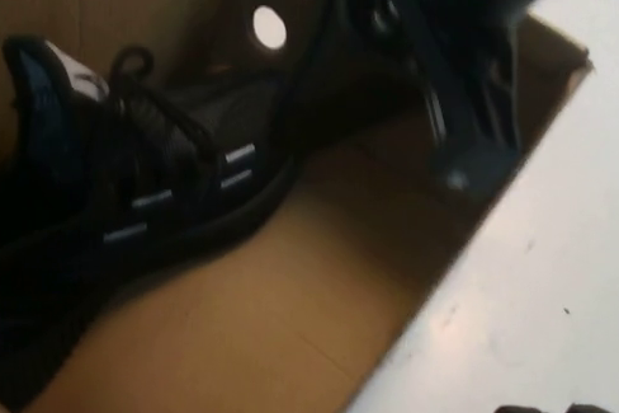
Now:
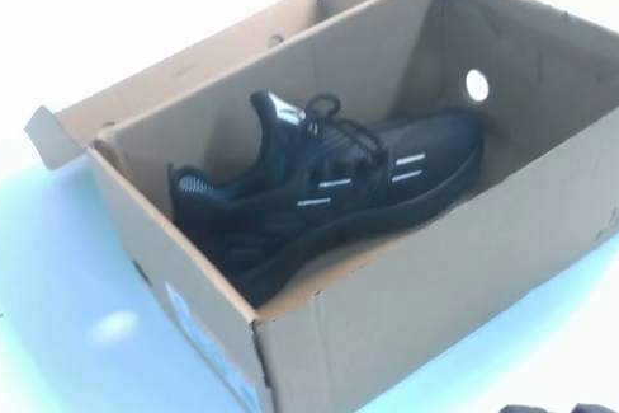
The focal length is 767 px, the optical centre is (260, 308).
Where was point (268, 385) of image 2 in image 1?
out of view
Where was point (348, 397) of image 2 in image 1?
out of view
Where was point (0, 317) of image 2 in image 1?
out of view
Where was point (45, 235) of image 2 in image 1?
out of view
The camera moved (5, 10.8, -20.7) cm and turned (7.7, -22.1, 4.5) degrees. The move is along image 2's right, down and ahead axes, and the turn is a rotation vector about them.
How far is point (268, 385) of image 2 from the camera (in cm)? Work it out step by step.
In image 1: out of view, so can't triangulate
Depth ≈ 42.1 cm
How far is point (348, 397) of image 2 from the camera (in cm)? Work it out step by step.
In image 1: out of view, so can't triangulate
Depth ≈ 47.1 cm
